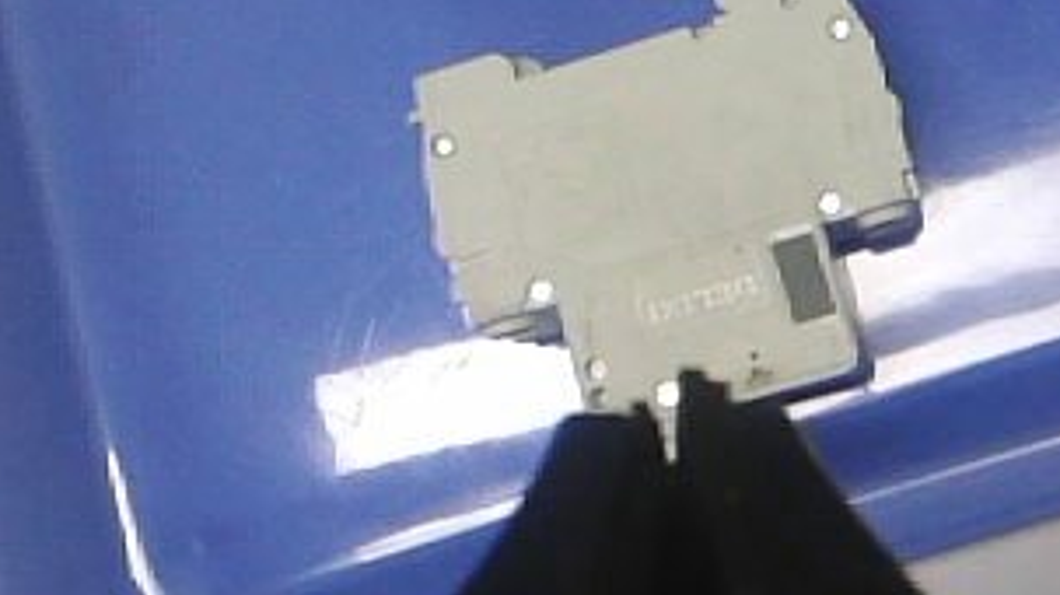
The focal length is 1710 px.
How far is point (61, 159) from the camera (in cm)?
32.9
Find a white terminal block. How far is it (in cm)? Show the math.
Position in the image: (648, 204)
Edges: (456, 284), (904, 144)
Span in pixels = √((904 - 456)² + (284 - 144)²) = 469 px
True span ≈ 7.5 cm
Distance = focal length · true span / span in pixels = 1710 · 7.5 / 469 = 27.3 cm
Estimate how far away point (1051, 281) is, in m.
0.299
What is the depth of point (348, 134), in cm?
32.2
